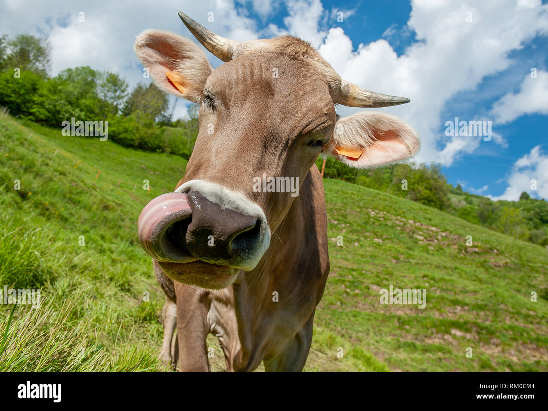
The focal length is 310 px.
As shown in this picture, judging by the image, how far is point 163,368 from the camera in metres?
3.72

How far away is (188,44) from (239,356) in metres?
3.21

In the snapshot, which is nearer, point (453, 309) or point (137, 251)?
point (137, 251)

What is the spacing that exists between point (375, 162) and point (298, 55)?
4.31 feet

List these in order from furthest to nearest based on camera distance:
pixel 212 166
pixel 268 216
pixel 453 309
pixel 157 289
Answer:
pixel 453 309
pixel 157 289
pixel 268 216
pixel 212 166

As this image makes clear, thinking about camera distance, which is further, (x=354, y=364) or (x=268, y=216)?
(x=354, y=364)

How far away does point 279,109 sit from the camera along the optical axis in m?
2.18

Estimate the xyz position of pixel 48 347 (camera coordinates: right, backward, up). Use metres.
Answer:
(-1.69, -2.34, -1.06)

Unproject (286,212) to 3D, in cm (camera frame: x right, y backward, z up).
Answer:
(10, -262, -6)

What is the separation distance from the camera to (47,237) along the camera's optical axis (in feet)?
17.1

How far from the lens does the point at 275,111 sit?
2.16m

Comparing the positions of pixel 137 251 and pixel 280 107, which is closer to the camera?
pixel 280 107

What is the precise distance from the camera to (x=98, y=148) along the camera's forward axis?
35.8 meters

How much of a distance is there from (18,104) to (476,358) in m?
53.9

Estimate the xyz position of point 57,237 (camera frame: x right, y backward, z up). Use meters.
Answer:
(-4.02, -5.80, -0.59)

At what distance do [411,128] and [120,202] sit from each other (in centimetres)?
1341

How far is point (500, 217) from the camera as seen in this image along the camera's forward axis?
7112cm

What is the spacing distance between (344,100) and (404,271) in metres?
19.6

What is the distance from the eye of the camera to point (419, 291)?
17.2 metres

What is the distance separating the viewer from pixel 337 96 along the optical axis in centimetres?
310

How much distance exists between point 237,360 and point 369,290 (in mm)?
14824

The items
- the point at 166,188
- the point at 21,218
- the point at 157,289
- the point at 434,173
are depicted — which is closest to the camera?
the point at 21,218

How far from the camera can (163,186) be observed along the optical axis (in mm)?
28954
